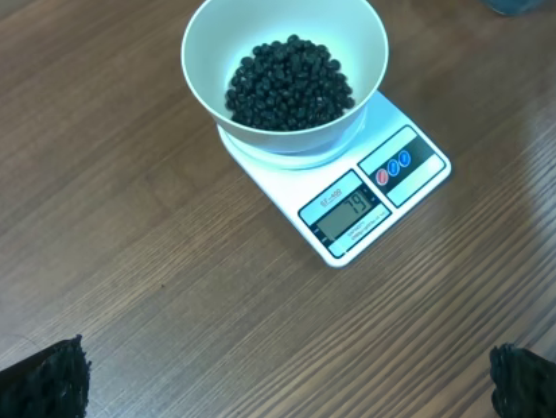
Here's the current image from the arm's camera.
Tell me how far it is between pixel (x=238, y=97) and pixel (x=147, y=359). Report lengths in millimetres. 244 millimetres
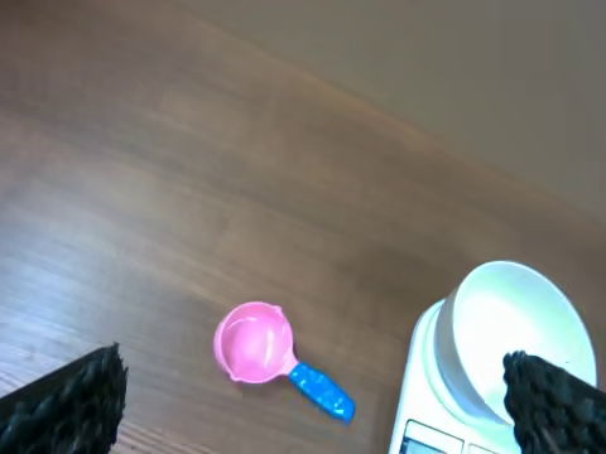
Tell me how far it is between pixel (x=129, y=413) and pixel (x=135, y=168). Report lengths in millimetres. 254 millimetres
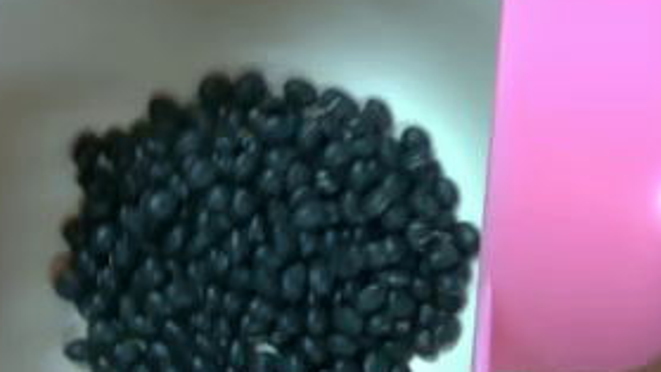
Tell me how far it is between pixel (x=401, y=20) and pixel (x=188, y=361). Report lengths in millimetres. 117 millimetres
